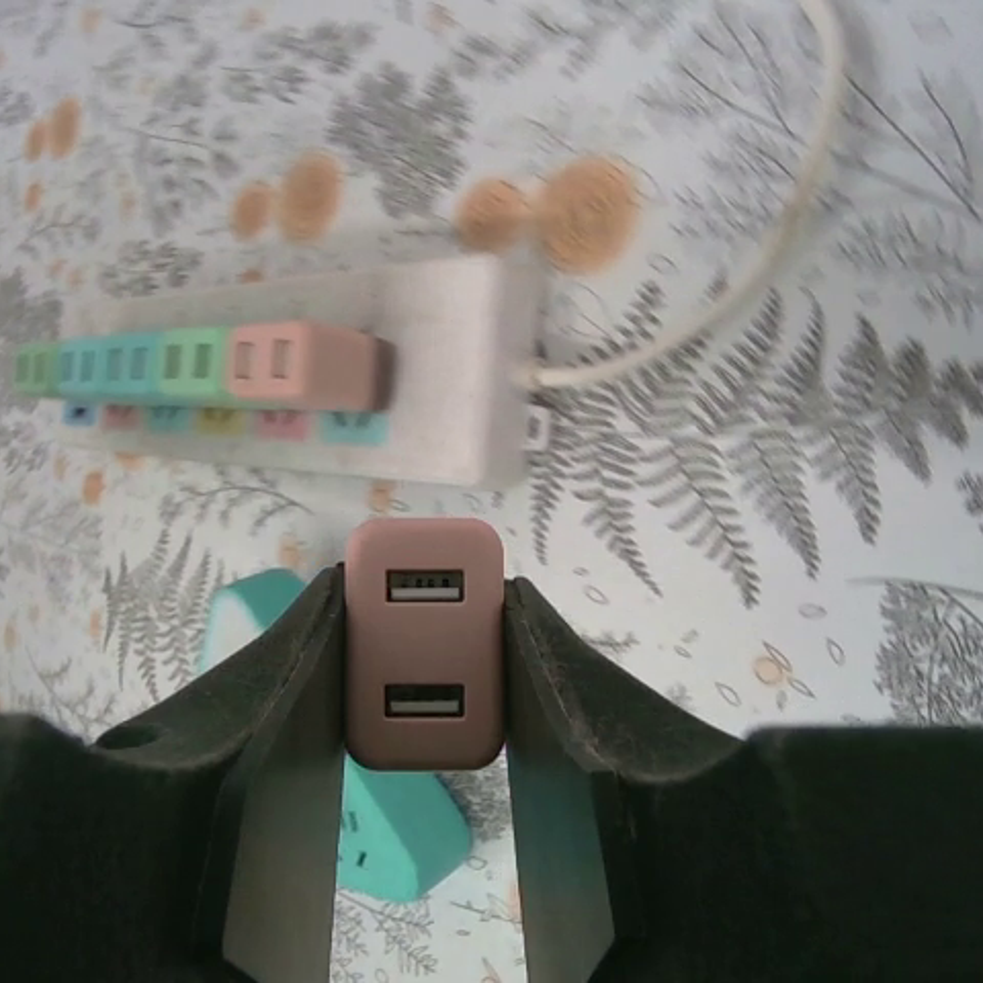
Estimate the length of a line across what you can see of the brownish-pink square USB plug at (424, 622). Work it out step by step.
Real size ≈ 3.8 cm
Opposite edges: (424, 519), (424, 768)
Size in pixels = 768 - 519 = 249 px
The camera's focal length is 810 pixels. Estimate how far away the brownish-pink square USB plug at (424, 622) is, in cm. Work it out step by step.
Depth = focal length · real size / size in pixels = 810 · 3.8 / 249 = 12.4 cm
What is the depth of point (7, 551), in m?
0.554
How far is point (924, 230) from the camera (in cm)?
21.1
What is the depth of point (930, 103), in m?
0.211
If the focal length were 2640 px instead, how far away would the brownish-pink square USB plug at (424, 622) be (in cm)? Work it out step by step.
Depth = focal length · real size / size in pixels = 2640 · 3.8 / 249 = 40.3 cm
